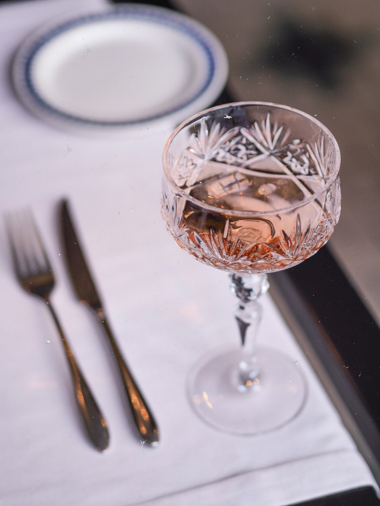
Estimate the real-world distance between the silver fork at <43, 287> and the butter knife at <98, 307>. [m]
0.04 metres or so.
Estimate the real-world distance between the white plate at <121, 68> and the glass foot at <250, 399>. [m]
0.28 metres or so.
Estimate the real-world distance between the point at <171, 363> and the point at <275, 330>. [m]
0.07 metres or so.
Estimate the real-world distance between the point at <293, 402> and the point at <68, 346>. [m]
0.14 metres or so.
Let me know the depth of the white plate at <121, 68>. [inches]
Maybe 24 inches.
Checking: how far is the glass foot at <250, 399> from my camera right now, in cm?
About 47 centimetres.
